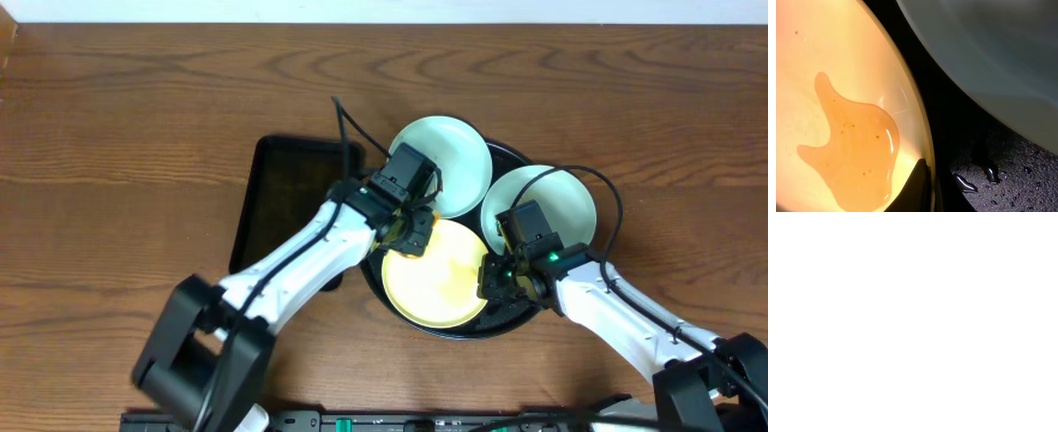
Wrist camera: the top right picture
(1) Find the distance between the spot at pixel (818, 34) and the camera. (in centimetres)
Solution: 9.1 cm
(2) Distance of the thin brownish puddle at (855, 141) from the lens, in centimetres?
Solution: 10.1 cm
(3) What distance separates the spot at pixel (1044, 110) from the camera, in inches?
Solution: 2.3 in
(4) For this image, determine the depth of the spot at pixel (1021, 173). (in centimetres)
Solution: 8.4 cm
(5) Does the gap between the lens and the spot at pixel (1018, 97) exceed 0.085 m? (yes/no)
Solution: no
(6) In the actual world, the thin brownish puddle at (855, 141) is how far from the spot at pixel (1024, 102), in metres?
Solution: 0.081 m
